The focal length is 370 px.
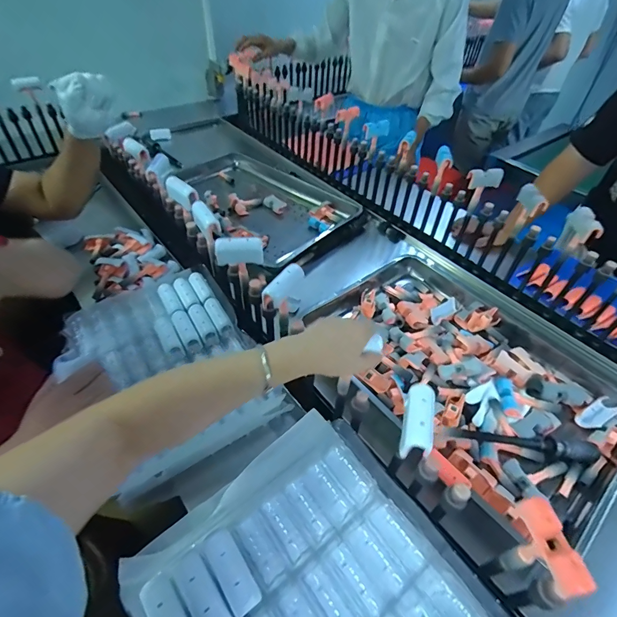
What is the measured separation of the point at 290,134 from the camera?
50.57 inches

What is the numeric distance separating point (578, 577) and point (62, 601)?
0.393m

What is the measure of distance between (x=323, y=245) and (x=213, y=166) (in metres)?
0.553

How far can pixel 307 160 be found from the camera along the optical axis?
4.226 ft

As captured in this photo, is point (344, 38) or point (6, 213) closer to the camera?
point (6, 213)

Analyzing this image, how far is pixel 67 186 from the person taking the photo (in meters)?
0.817

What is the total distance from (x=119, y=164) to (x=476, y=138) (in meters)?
1.796

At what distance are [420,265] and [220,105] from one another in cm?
133.3

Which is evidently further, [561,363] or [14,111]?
[14,111]

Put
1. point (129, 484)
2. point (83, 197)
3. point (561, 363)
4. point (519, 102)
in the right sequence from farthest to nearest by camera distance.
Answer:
point (519, 102) > point (83, 197) > point (561, 363) > point (129, 484)

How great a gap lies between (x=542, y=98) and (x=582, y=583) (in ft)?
8.437

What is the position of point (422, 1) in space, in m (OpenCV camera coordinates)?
(0.349, -0.941, 1.131)

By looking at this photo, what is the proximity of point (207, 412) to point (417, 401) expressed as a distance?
22.6cm

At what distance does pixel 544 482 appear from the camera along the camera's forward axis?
607 millimetres

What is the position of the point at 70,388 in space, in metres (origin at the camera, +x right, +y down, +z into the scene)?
(-0.296, 0.099, 0.460)

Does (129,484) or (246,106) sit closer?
(129,484)

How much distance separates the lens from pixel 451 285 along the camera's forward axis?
0.927 m

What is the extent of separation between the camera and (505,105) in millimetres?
1838

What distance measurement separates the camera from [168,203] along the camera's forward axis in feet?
2.643

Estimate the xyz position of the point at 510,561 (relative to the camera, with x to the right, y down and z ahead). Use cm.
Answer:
(21.0, 26.3, 38.4)

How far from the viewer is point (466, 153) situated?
2064mm

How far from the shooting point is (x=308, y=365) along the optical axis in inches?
16.03

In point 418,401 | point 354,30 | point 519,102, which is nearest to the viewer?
point 418,401
